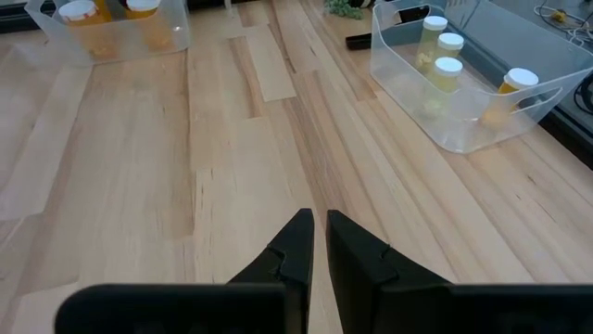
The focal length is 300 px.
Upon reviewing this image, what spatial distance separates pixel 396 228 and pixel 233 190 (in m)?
0.154

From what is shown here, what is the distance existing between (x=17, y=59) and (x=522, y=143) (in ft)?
2.292

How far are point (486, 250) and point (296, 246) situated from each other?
0.777 feet

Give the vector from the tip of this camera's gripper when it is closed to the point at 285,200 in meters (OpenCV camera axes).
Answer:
(-0.019, 0.011, 0.173)

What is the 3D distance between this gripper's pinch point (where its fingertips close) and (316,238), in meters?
0.153

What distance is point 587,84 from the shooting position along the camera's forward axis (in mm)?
328

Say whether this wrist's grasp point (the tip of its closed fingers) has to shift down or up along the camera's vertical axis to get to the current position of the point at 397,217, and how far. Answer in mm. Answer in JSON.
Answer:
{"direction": "down", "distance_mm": 24}

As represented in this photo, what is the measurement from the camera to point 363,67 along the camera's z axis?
0.420 metres

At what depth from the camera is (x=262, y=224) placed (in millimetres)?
267

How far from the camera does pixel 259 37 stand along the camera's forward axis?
48.1 centimetres

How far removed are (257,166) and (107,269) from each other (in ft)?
0.515

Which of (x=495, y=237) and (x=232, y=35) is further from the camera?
(x=232, y=35)

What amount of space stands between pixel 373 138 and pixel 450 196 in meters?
0.098

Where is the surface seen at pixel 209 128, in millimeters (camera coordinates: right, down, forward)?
(-99, -47, 348)

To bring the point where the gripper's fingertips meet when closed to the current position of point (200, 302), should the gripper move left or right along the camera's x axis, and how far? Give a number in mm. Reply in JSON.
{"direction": "left", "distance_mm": 21}

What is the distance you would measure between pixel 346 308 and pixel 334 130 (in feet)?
0.888

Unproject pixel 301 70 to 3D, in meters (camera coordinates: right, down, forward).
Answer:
(0.009, -0.136, 0.417)

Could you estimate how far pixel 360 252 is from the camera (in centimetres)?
7.3

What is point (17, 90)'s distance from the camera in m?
0.406

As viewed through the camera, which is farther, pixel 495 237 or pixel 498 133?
pixel 498 133

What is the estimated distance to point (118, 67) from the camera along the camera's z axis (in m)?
0.437

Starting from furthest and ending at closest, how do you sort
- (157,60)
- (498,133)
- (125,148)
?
(157,60), (125,148), (498,133)

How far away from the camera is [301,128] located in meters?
0.343

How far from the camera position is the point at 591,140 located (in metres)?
0.293

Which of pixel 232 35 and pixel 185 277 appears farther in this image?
pixel 232 35

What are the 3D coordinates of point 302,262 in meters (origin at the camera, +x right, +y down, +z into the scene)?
(0.002, 0.021, 0.067)

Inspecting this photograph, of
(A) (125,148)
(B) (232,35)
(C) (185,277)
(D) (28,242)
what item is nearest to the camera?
(C) (185,277)
